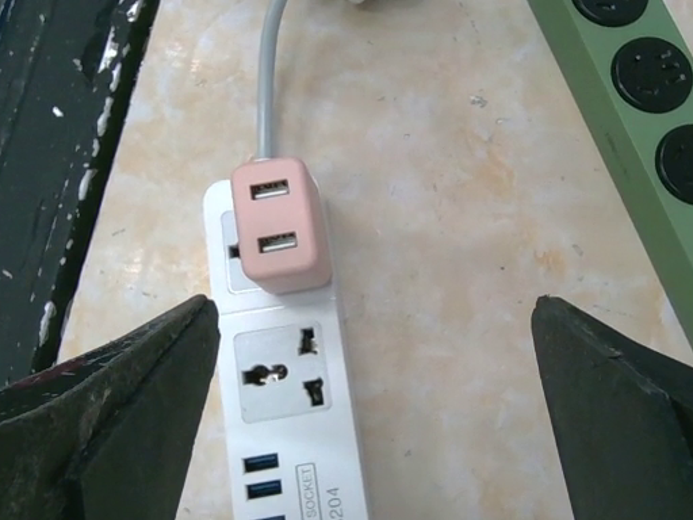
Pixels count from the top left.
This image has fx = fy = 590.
If the photo is revealed on screen with a downward wipe, which of the plug at (280, 224) or the white power strip at (287, 410) shows up first?
A) the white power strip B) the plug
B
With y measured downward from the top of the image, whose center has the lower y number, the plug at (280, 224) or the white power strip at (287, 410)?
A) the plug B) the white power strip
A
